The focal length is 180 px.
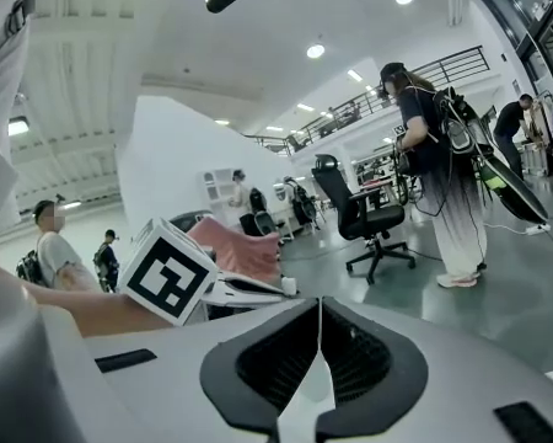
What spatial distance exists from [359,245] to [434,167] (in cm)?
168.2

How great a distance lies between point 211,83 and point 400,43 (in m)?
6.098

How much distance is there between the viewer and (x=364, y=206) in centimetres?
123.1

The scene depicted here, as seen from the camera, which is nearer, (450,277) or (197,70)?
(450,277)

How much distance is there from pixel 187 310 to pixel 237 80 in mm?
7435

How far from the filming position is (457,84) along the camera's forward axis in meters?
2.494

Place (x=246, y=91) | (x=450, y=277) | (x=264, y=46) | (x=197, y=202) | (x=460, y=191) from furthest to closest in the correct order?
1. (x=246, y=91)
2. (x=264, y=46)
3. (x=197, y=202)
4. (x=450, y=277)
5. (x=460, y=191)

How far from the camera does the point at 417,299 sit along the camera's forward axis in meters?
0.890

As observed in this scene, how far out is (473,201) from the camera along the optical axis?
2.080 feet

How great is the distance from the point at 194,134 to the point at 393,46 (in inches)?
232.87

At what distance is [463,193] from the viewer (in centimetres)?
64.9

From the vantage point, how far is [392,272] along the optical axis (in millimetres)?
1318

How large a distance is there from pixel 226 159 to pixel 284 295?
13.293 feet

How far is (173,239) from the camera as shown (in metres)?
0.153

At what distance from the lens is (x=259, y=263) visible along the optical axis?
1.455 meters

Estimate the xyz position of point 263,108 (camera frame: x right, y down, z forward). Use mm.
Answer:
(-692, -4579, 6993)

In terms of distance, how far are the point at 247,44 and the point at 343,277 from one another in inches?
247.35

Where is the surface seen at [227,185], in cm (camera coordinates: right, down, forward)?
(-98.9, -71.6, 375.6)

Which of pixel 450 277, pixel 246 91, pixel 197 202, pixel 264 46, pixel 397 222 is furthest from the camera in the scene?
pixel 246 91

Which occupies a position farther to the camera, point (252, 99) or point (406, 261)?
point (252, 99)

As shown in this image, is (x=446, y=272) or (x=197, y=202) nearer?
(x=446, y=272)

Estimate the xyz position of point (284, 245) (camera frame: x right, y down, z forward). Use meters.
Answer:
(0.163, 0.511, 3.963)

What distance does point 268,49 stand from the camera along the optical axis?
4384mm
